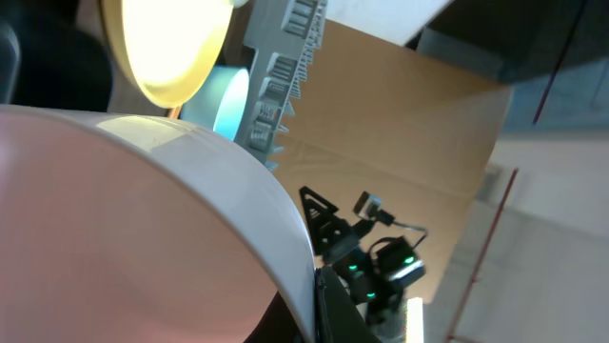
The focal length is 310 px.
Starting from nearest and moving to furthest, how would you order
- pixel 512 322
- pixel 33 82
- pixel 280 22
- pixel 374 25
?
pixel 33 82
pixel 280 22
pixel 374 25
pixel 512 322

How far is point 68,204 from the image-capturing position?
0.114 meters

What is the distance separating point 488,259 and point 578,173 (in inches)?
40.73

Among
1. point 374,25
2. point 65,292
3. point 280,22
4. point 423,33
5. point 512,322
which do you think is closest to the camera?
point 65,292

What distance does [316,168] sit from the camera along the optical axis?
1.061m

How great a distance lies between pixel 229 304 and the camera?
0.140 meters

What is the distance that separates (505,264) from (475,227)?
384 mm

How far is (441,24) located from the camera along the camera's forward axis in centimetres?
102.4

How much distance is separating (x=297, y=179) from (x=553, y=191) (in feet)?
7.502

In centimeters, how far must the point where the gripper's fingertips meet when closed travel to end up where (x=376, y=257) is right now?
43.3

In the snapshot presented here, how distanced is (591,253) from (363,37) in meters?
2.468

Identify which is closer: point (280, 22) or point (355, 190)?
point (280, 22)

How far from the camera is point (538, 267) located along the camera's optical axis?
250.4 centimetres

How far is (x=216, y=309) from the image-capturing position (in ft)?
0.463

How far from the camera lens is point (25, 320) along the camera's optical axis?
0.377ft

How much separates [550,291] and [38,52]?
3247 millimetres

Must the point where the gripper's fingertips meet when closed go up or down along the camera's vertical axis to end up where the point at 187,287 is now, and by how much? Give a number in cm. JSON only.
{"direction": "down", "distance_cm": 1.9}

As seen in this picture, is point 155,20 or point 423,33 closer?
point 155,20

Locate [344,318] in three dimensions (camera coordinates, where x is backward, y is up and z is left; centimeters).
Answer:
(-6.5, -3.1, -0.8)

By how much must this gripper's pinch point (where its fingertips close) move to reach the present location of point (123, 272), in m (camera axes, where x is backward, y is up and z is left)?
(-0.040, -0.010, 0.080)

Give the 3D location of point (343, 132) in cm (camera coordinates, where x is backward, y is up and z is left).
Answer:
(-104.6, 13.3, -12.6)

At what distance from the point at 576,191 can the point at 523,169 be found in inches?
13.72

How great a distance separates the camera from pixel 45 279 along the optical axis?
11.8 cm

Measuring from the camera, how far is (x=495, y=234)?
2720mm

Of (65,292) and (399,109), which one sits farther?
(399,109)

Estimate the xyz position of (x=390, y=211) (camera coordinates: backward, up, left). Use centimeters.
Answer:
(-108.8, -13.6, -29.5)

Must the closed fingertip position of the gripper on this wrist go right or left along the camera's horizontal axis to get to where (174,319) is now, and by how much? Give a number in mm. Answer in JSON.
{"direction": "left", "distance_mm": 60}
